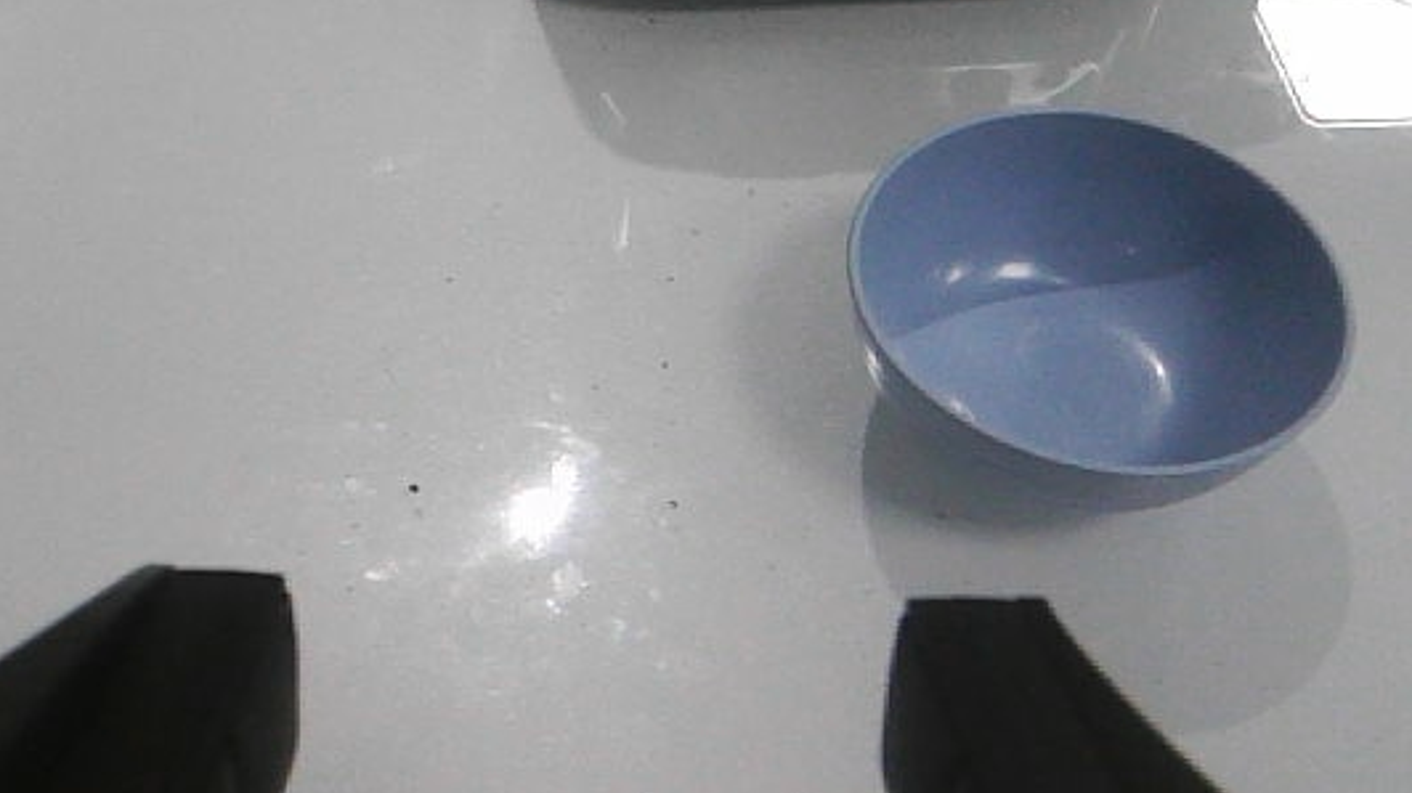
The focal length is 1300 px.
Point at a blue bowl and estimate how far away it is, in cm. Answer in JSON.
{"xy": [1092, 298], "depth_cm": 42.1}
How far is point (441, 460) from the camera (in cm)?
39.6
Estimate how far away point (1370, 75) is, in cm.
48.7
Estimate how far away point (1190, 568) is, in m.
0.37
